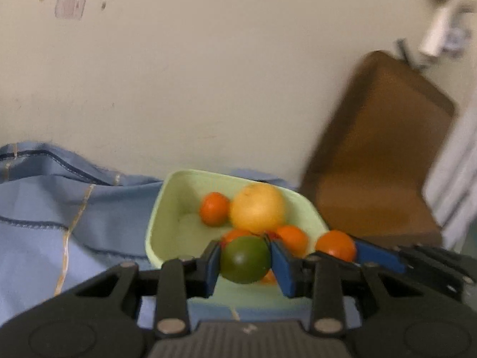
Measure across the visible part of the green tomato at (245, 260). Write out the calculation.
True size ≈ 2.8 cm
Opposite edges: (245, 236), (245, 284)
Size in pixels = 284 - 236 = 48 px
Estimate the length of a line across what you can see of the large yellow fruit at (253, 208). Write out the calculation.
True size ≈ 6.5 cm
Opposite edges: (229, 207), (287, 210)
Size in pixels = √((287 - 229)² + (210 - 207)²) = 58 px
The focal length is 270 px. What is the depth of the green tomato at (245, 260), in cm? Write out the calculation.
Distance from the camera = focal length × true size / size in pixels = 270 × 2.8 / 48 = 15.8 cm
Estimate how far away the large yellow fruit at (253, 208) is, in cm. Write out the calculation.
Distance from the camera = focal length × true size / size in pixels = 270 × 6.5 / 58 = 30.3 cm
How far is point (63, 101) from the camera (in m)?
0.237
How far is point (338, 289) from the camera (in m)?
0.078
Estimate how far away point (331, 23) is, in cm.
28.5
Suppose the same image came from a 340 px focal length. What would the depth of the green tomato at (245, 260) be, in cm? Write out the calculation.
Distance from the camera = focal length × true size / size in pixels = 340 × 2.8 / 48 = 19.8 cm
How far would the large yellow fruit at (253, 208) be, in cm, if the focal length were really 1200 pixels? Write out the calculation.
Distance from the camera = focal length × true size / size in pixels = 1200 × 6.5 / 58 = 134.5 cm
